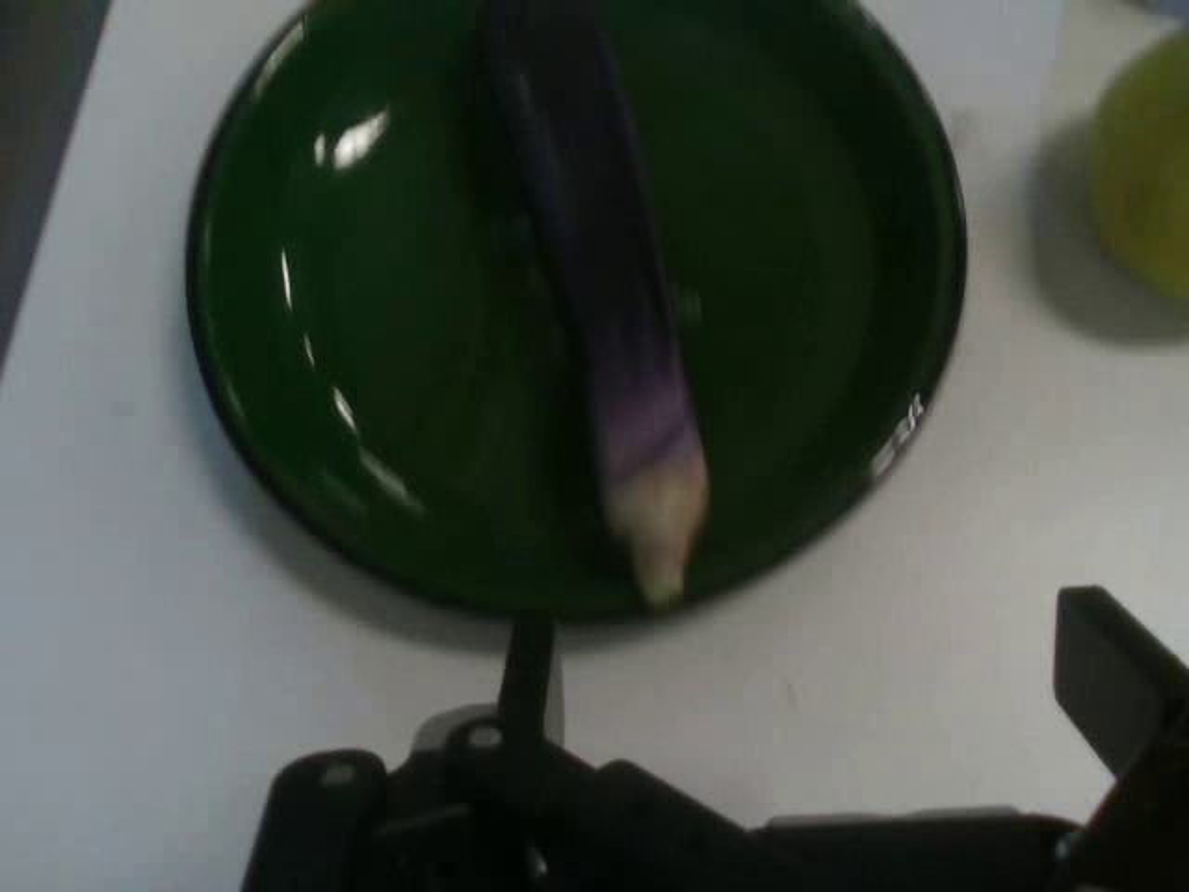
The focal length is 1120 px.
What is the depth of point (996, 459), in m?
0.328
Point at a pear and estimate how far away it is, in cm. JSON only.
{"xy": [1143, 166], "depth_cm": 30.9}
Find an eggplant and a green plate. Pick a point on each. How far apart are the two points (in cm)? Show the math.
Eggplant: at (604, 316), depth ≈ 30.7 cm
Green plate: at (353, 374), depth ≈ 33.5 cm
Difference across the image ≈ 7.6 cm
Depth difference = 33.5 − 30.7 = 2.8 cm
Straight-line distance = √(difference across the image² + depth difference²) = √(7.6² + 2.8²) = 8.1 cm
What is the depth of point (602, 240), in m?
0.314
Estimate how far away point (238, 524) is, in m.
0.327
